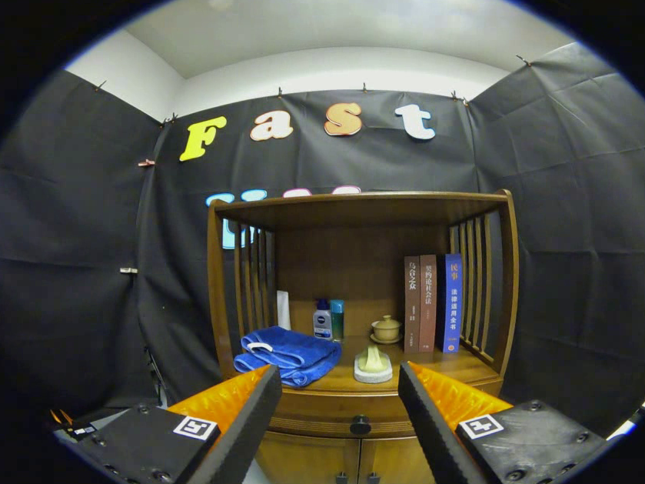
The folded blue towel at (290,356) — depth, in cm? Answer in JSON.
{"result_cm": 43}
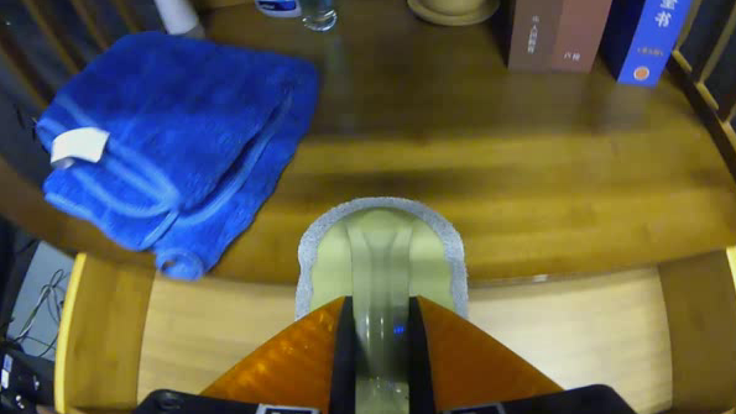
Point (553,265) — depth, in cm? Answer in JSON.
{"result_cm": 22}
